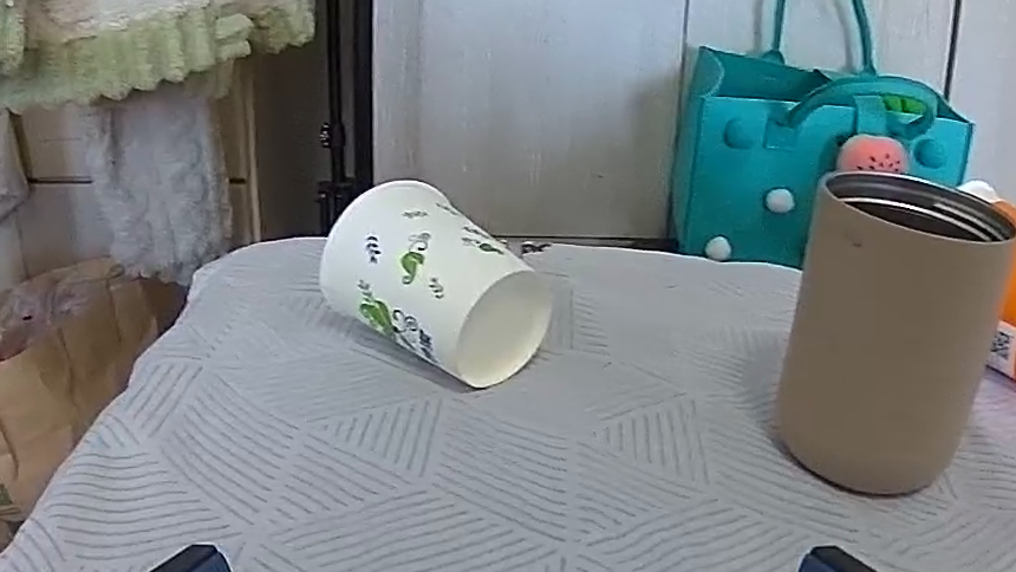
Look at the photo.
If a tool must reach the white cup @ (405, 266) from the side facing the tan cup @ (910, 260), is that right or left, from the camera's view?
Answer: Right
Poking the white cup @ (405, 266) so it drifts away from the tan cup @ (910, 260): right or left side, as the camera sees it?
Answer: Right
